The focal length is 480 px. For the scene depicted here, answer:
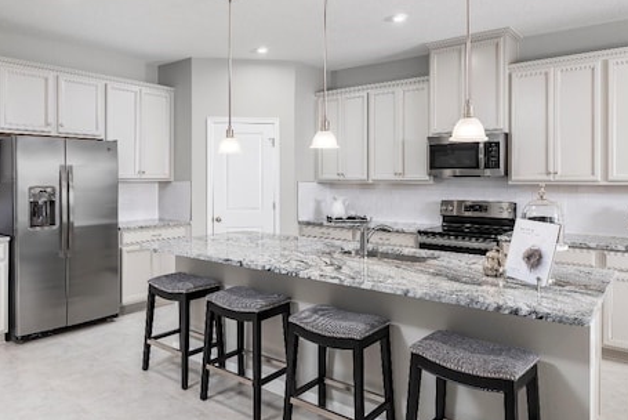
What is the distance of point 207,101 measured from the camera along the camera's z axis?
5.28 metres

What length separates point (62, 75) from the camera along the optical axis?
4.47m

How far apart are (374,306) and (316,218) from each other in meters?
3.23

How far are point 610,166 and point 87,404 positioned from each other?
4206mm

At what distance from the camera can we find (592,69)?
13.0ft

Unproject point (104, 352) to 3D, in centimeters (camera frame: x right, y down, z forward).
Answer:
(-167, 113, 390)

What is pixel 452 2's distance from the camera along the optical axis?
3605 mm

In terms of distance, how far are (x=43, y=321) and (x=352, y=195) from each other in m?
3.46

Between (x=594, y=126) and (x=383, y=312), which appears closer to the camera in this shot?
(x=383, y=312)

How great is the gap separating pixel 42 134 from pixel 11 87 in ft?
1.56

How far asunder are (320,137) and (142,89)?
2.95m

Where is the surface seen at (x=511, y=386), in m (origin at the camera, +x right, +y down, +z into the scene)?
(0.74, 0.66, 1.88)

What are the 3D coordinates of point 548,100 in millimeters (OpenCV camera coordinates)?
(2033, -956, 4173)

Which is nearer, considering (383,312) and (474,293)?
(474,293)

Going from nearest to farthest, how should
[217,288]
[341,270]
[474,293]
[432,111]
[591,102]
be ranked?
[474,293]
[341,270]
[217,288]
[591,102]
[432,111]

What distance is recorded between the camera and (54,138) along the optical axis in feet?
13.6

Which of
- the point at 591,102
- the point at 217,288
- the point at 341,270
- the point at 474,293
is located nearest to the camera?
the point at 474,293

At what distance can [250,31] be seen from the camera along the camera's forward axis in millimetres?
4289

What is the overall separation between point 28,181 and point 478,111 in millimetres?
4034

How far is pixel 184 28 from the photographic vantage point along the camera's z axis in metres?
4.22

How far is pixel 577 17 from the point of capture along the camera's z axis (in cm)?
396

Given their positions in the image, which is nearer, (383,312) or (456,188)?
(383,312)

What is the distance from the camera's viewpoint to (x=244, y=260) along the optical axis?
2750 millimetres
